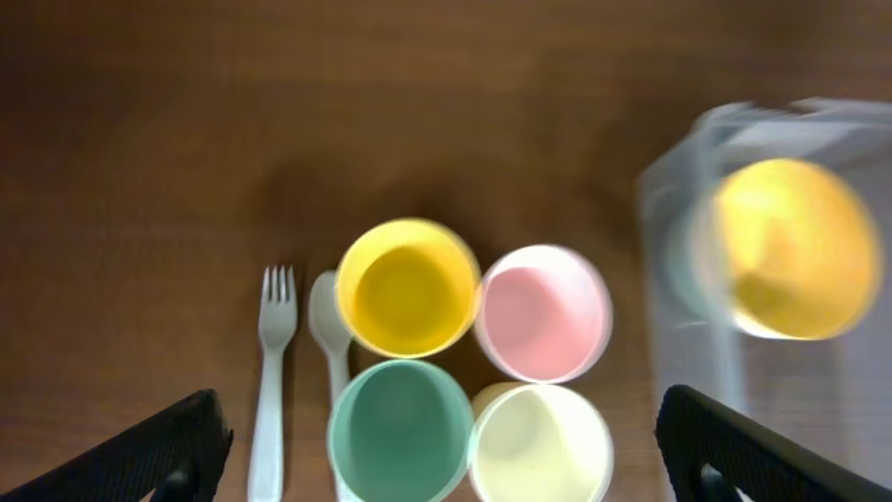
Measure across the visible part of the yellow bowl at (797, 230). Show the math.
Real size ≈ 12.1 cm
Edges: (784, 160), (818, 338)
Size in the image = √((818 - 784)² + (338 - 160)²) = 181 px
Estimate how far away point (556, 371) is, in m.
0.259
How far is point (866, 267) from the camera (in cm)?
30.4
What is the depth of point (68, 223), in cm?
31.6
